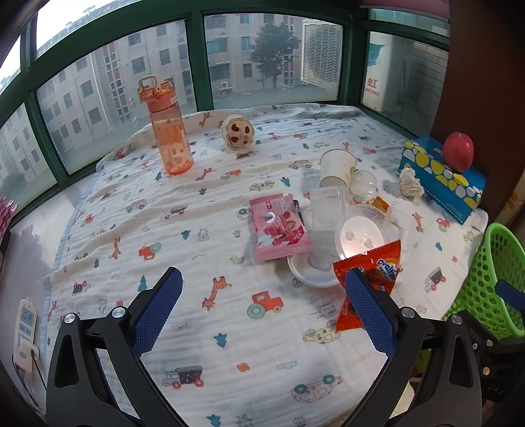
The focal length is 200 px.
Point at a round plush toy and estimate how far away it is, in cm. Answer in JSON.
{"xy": [238, 132], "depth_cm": 45.6}
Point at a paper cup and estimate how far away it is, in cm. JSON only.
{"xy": [338, 162], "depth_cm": 35.1}
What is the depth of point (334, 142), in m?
0.52
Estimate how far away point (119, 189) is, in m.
0.42
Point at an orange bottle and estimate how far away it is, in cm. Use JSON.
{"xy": [159, 97], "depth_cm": 30.7}
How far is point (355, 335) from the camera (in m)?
0.19
